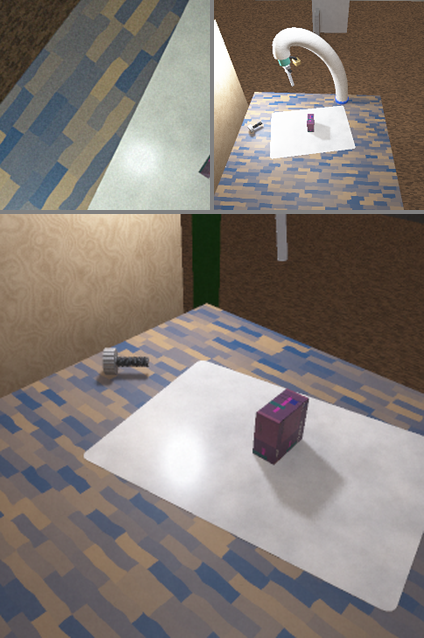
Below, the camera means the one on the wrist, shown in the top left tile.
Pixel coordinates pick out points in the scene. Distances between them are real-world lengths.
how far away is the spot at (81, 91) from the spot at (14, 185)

0.144 m or so.

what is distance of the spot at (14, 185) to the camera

It's roughly 0.334 m from the lens.

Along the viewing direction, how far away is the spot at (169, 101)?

Estimated at 0.352 m.

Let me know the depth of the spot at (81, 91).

It's about 0.355 m away.

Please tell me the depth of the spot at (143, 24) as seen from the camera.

Depth: 0.370 m.

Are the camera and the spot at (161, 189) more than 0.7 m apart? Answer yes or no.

No

